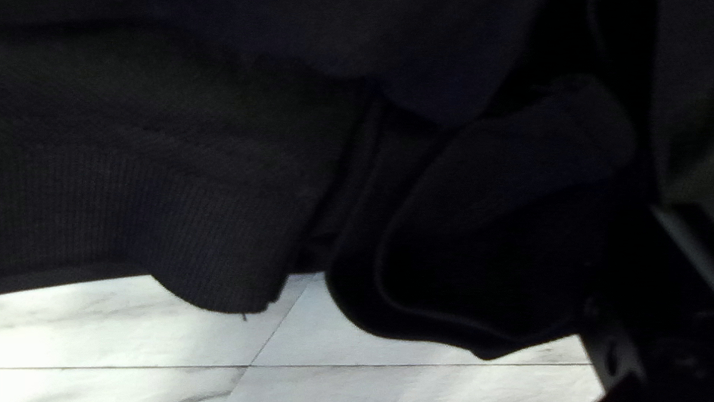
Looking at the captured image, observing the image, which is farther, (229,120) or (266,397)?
(266,397)

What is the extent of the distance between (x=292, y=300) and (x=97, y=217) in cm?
7.8

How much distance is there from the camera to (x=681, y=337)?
0.115 metres

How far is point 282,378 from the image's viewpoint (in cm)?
24.5

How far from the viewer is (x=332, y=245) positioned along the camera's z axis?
0.169 metres

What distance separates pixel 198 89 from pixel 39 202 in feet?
0.132

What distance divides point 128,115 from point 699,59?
10.6cm

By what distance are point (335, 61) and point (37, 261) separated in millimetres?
80

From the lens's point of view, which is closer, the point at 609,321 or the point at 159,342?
the point at 609,321

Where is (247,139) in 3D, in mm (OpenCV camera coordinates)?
(-19, -10, 136)

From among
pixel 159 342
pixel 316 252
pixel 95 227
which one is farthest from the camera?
pixel 159 342

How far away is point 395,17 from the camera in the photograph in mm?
108

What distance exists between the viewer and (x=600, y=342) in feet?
0.437

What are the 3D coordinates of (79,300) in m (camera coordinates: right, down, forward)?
(-0.064, 0.023, 0.182)

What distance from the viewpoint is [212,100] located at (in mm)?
129

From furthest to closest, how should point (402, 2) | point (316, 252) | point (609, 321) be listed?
point (316, 252), point (609, 321), point (402, 2)

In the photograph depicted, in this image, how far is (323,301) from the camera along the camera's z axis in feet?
0.736

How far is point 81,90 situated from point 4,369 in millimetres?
98

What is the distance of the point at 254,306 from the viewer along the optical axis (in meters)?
0.164

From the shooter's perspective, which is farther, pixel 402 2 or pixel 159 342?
pixel 159 342

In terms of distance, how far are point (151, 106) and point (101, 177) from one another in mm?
24

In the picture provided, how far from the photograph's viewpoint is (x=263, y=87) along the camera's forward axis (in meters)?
0.132

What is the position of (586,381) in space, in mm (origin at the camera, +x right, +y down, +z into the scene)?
(102, 80, 355)
